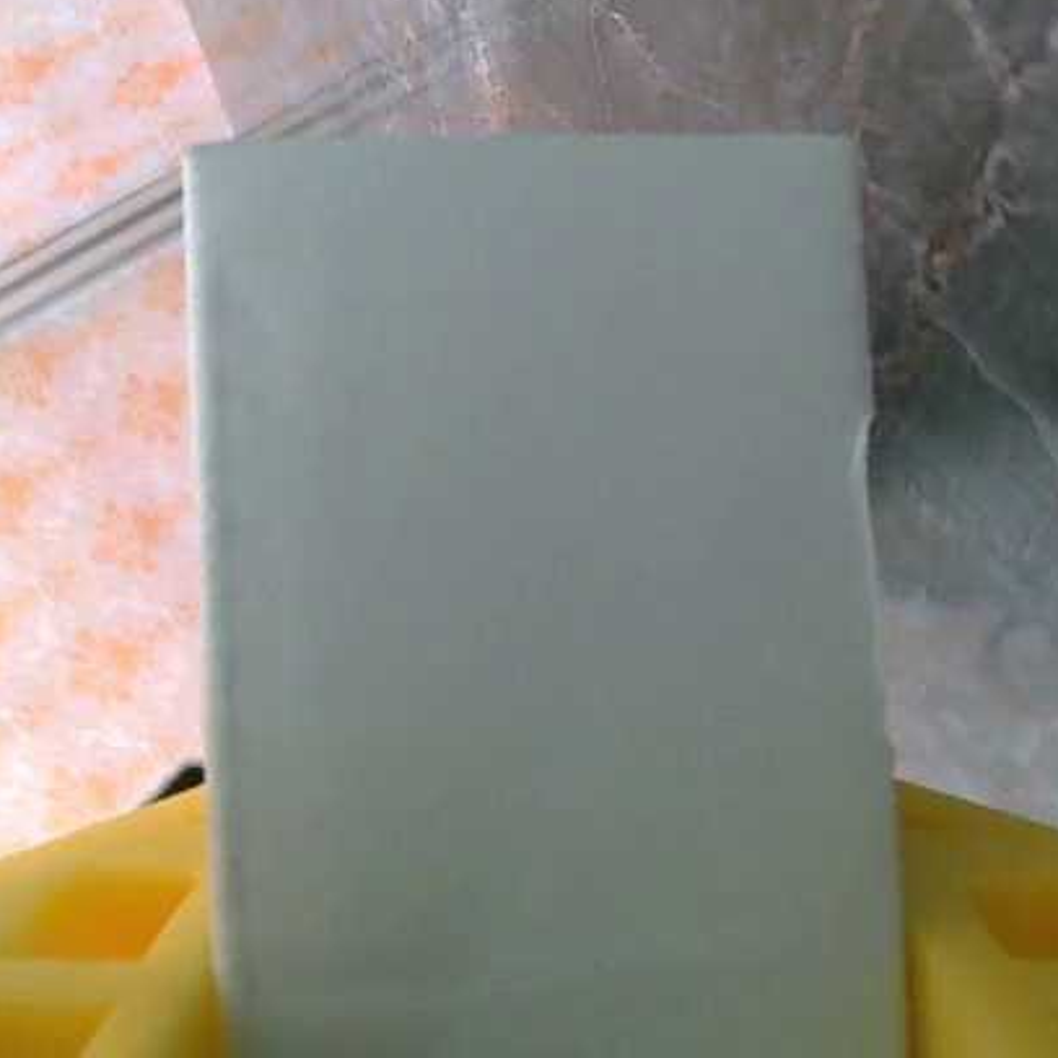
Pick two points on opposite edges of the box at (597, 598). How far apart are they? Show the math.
Real span ≈ 4.1 cm
Endpoints: (207, 614), (873, 587)
Apparent span = √((873 − 207)² + (614 − 587)²) = 667 px
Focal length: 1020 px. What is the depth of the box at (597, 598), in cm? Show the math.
Distance = focal length × real span ÷ apparent span = 1020 × 4.1 ÷ 667 = 6.3 cm
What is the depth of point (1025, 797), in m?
0.17
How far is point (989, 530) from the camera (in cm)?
13.2
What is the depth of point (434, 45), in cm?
21.3
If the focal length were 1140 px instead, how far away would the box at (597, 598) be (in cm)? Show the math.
Distance = focal length × real span ÷ apparent span = 1140 × 4.1 ÷ 667 = 7.0 cm
